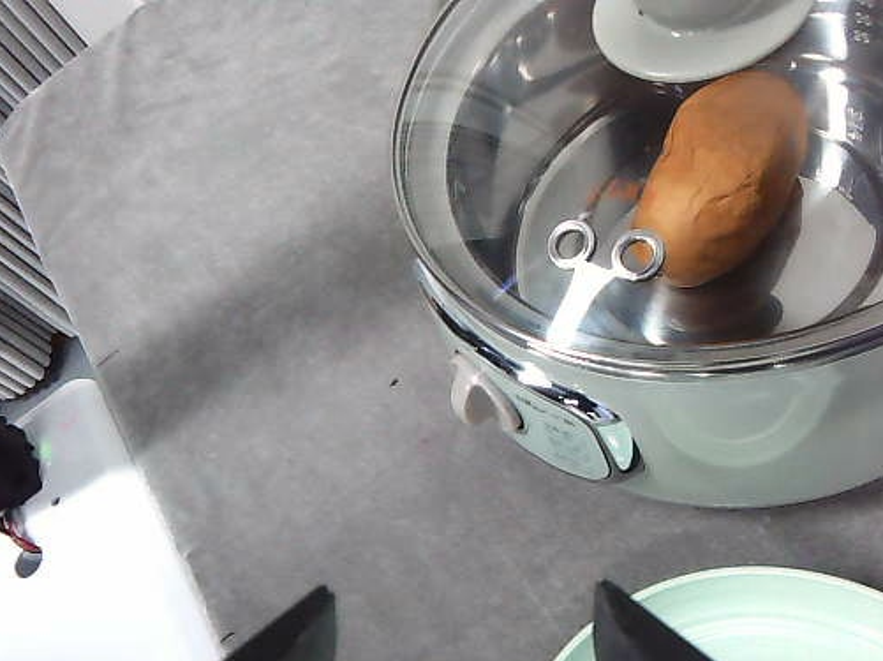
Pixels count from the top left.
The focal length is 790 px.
[request] Which side of the image is free of the orange-brown oval potato at (721, 180), left or right?
[reply] Left.
[request] Would the horizontal pixel coordinate of the centre be larger than that of the orange-brown oval potato at (721, 180)?
[reply] No.
